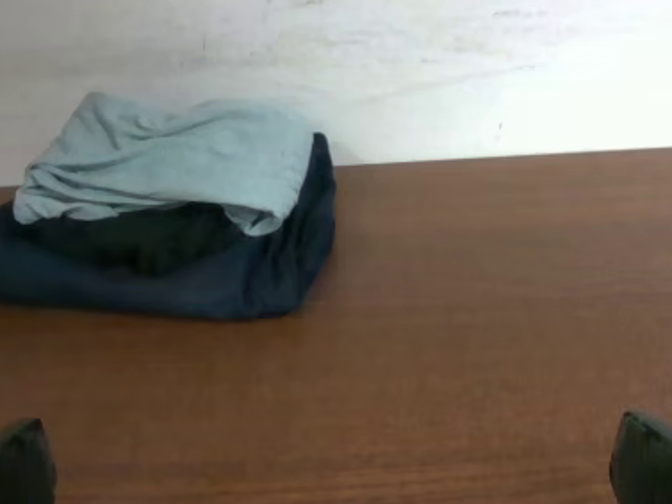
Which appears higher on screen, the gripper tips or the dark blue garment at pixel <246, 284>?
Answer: The dark blue garment at pixel <246, 284>.
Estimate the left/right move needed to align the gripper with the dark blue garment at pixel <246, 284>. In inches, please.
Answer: Left 2.4 in.
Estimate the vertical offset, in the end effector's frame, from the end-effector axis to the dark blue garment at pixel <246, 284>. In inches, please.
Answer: Down 5.1 in.
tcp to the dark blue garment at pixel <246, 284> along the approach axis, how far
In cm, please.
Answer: Approx. 27.3 cm.
